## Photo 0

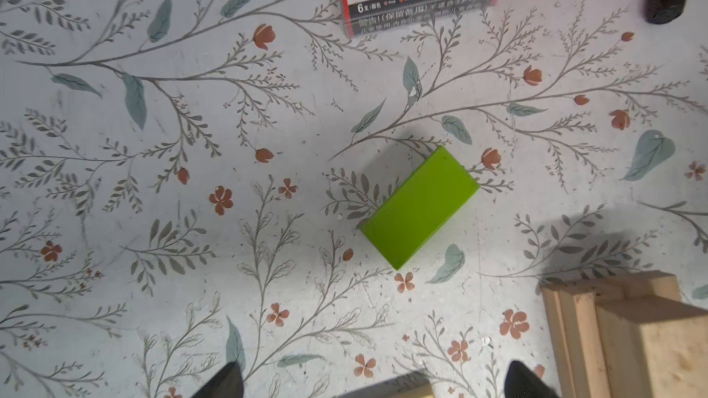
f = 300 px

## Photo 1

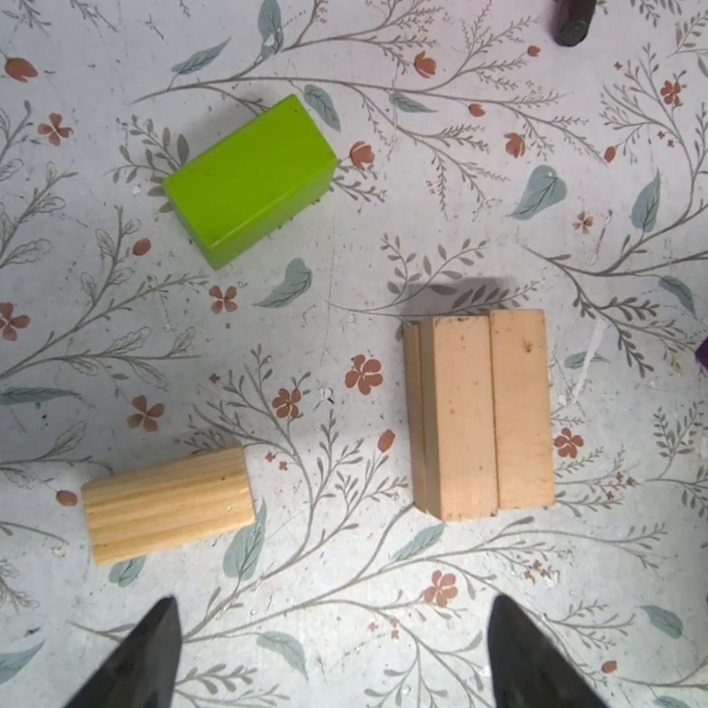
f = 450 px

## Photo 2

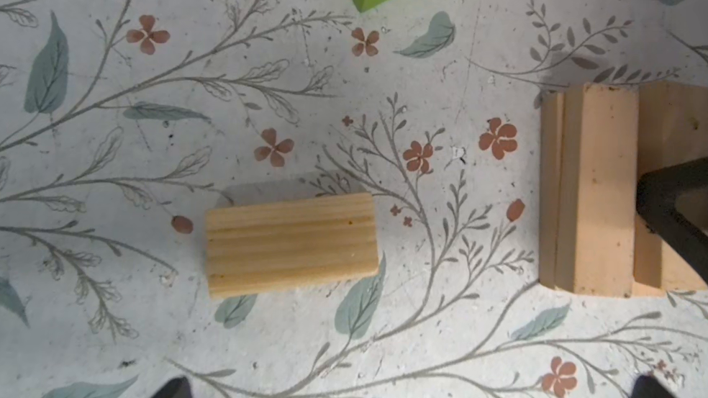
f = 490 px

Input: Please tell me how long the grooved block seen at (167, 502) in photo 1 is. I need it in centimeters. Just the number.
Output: 6.1
